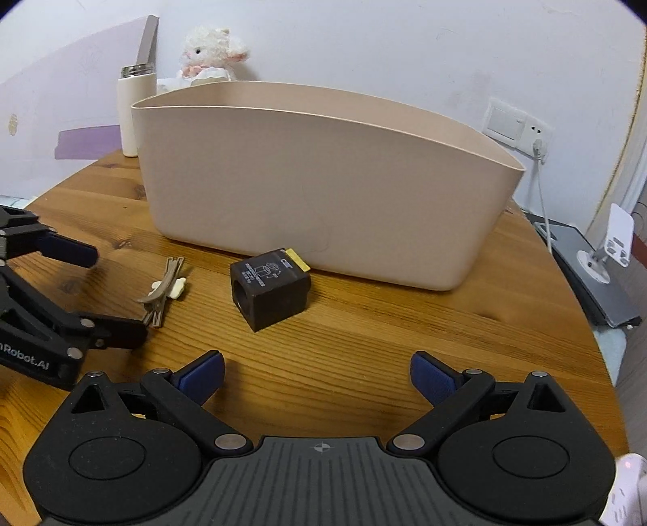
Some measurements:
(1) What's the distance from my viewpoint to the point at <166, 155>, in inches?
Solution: 7 in
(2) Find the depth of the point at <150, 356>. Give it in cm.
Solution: 16 cm
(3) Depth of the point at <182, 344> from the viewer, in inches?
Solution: 7 in
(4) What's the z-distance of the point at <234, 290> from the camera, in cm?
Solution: 19 cm
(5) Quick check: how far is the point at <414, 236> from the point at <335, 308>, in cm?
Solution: 7 cm
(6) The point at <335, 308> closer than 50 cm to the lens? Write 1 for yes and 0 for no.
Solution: 1
